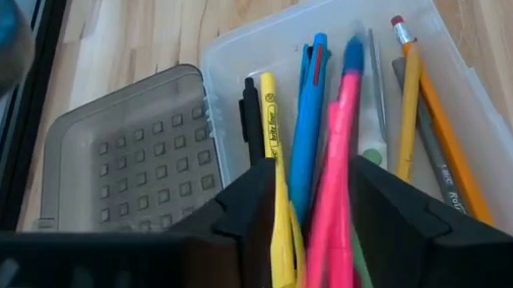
The pink pen at (334, 185) would fall on which page of a book spread, left or right, if the image is printed as-is? Right.
Say the pink pen at (334, 185) is blown rightward. Does it drift toward the edge or the middle of the image? The edge.
